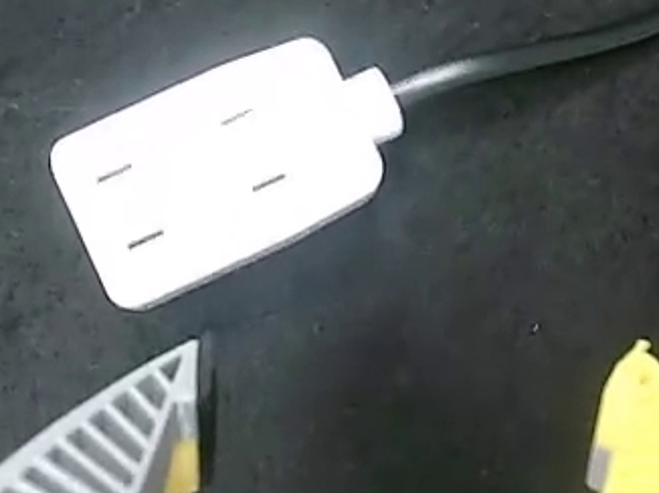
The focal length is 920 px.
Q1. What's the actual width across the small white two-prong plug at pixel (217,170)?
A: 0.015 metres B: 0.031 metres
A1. B

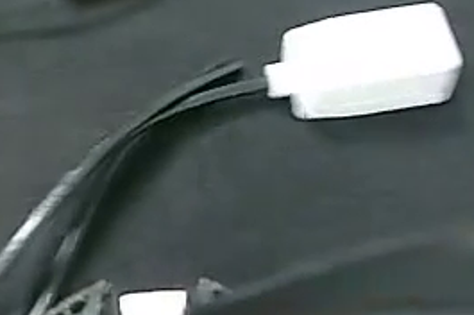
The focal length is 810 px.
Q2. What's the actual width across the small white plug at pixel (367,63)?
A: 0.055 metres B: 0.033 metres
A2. B

